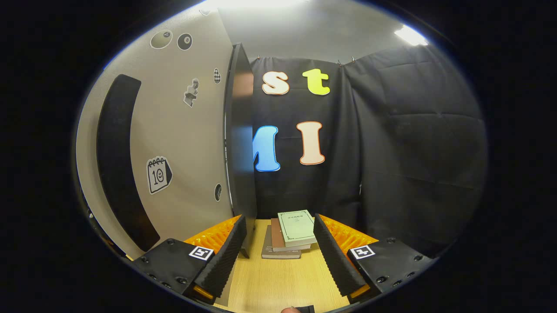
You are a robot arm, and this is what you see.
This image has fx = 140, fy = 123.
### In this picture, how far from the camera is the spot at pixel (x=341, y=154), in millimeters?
I'd estimate 857 mm.

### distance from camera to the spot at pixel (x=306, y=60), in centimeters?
About 84.3 cm.

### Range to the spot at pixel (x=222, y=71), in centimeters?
The camera is 27.1 cm from the spot at pixel (x=222, y=71).

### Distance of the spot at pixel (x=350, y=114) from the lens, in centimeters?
I'd estimate 81.9 cm.

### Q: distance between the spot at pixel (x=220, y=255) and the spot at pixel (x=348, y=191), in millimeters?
Close to 948 mm.

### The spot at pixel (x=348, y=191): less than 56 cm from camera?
No

